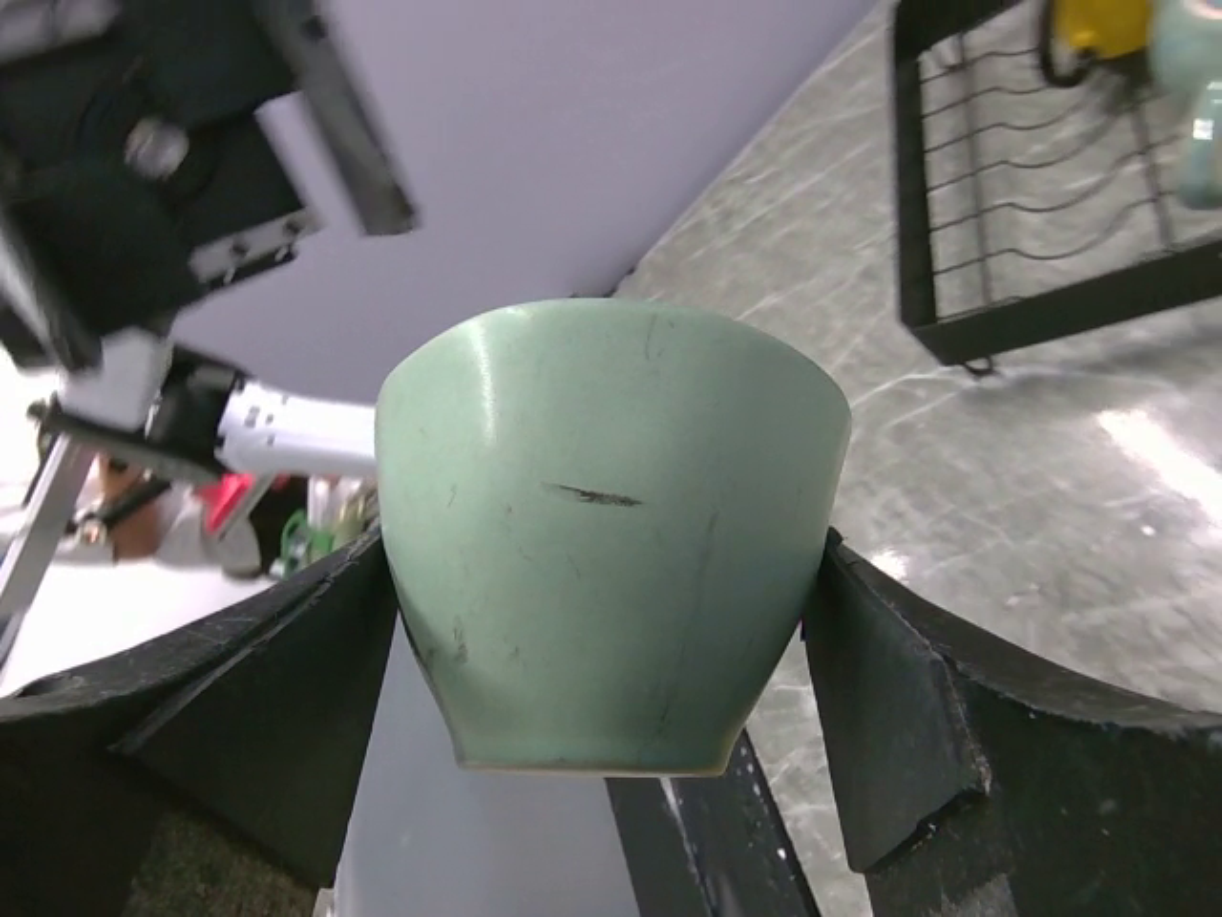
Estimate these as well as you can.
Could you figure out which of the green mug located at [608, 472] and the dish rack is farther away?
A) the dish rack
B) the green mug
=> A
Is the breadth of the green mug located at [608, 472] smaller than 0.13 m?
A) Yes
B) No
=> A
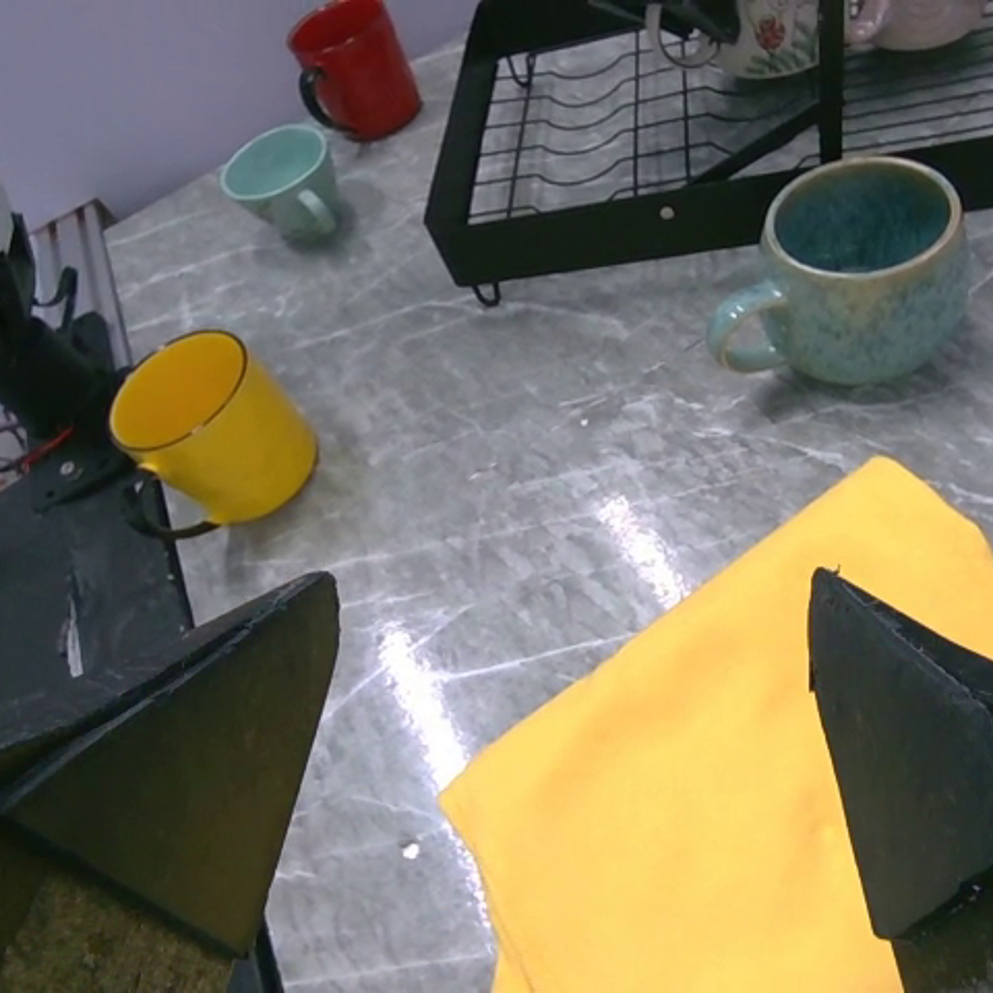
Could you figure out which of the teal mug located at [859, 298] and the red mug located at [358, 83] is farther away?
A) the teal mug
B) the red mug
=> B
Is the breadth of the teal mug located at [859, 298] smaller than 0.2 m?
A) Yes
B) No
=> A
